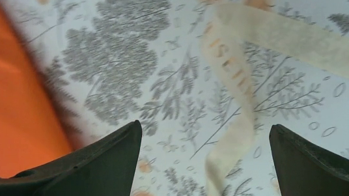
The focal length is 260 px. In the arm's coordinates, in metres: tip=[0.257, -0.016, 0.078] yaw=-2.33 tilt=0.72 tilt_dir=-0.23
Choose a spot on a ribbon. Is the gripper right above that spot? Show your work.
Ribbon: at (245, 118)
Where the gripper would land: (239, 99)
Error right in the picture ~ 0.005 m
Error up in the picture ~ -0.014 m
Picture right, in the arm's axes = (cos(yaw), sin(yaw)) = (cos(-2.33), sin(-2.33)) = (-0.688, -0.725)
Picture up, in the arm's axes = (-sin(yaw), cos(yaw)) = (0.725, -0.688)
Move = error right * picture right + error up * picture up = 0.005 * (-0.688, -0.725) + (-0.014) * (0.725, -0.688) = (-0.014, 0.006) m
Goal = tip + move = (0.257, -0.016) + (-0.014, 0.006) = (0.243, -0.010) m
Distance to move = sqrt((-0.014)**2 + 0.006**2) = 0.015 m
Lined up (within 0.02 m)? 0.015 < 0.02, so yes
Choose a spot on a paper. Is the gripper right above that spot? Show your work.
Paper: at (24, 116)
Where the gripper would land: (239, 99)
Error right in the picture ~ -0.218 m
Error up in the picture ~ -0.032 m
Picture right, in the arm's axes = (cos(yaw), sin(yaw)) = (cos(-2.33), sin(-2.33)) = (-0.688, -0.725)
Picture up, in the arm's axes = (-sin(yaw), cos(yaw)) = (0.725, -0.688)
Move = error right * picture right + error up * picture up = -0.218 * (-0.688, -0.725) + (-0.032) * (0.725, -0.688) = (0.127, 0.180) m
Goal = tip + move = (0.257, -0.016) + (0.127, 0.180) = (0.384, 0.164) m
Distance to move = sqrt(0.127**2 + 0.180**2) = 0.220 m
Lined up (within 0.02 m)? 0.220 >= 0.02, so no
